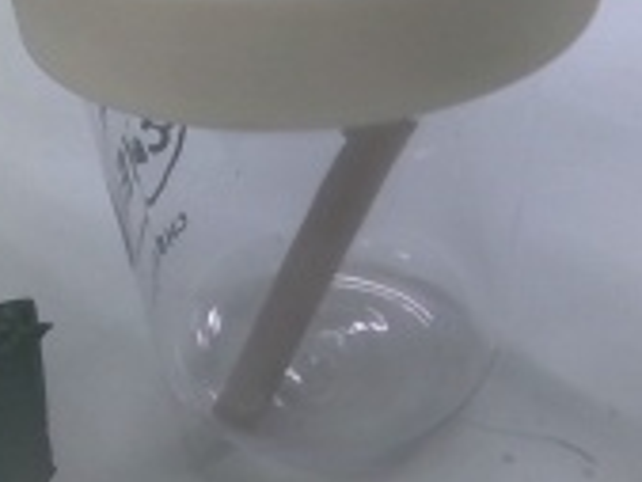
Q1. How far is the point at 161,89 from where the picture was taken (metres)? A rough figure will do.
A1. 0.09 m

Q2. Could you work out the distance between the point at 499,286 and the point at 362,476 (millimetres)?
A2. 61 mm

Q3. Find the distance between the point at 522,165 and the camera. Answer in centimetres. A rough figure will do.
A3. 23 cm

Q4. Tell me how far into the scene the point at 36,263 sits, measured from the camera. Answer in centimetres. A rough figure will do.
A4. 21 cm

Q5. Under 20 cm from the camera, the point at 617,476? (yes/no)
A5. yes

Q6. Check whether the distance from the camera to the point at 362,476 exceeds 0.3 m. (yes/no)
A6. no

